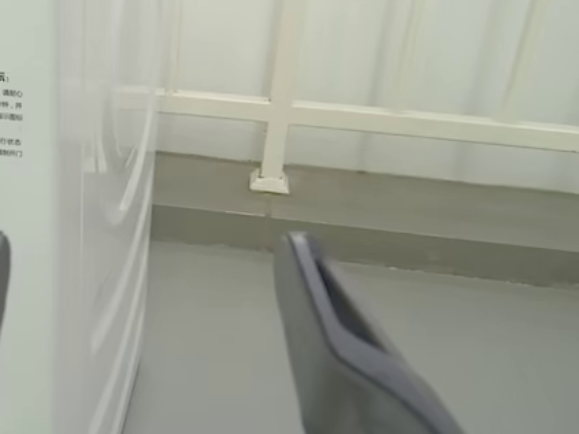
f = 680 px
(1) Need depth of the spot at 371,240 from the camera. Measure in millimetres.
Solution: approx. 1175mm
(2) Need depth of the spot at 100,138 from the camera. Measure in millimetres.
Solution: approx. 412mm
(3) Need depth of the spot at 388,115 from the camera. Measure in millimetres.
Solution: approx. 1173mm
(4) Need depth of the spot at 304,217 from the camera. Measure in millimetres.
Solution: approx. 1155mm
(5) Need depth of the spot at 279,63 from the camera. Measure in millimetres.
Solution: approx. 1090mm
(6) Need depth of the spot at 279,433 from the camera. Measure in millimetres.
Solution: approx. 819mm
